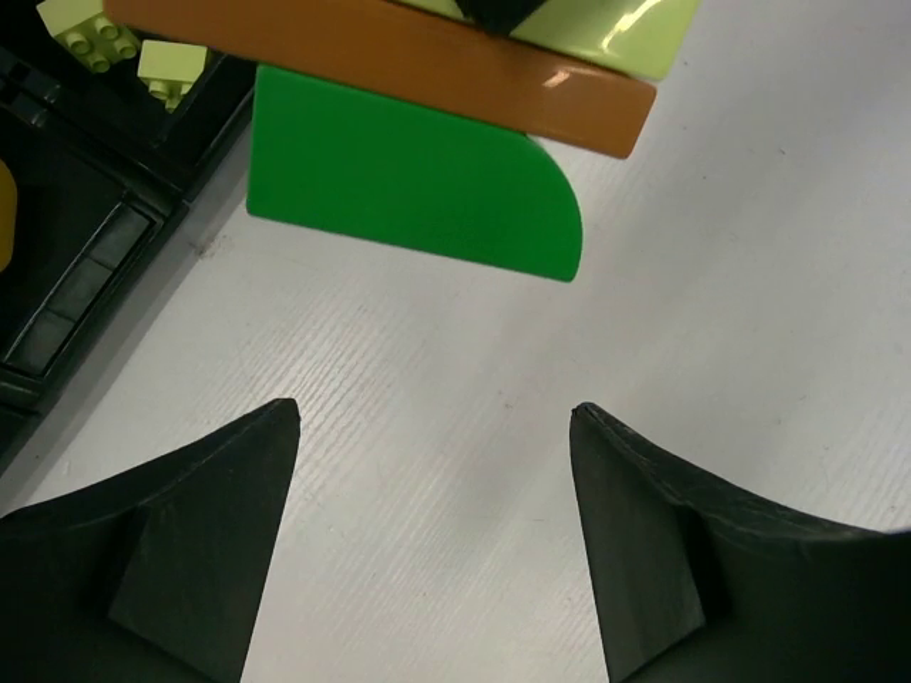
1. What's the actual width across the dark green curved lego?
roughly 18 millimetres
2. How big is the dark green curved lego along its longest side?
roughly 43 millimetres
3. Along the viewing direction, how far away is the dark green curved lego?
roughly 70 millimetres
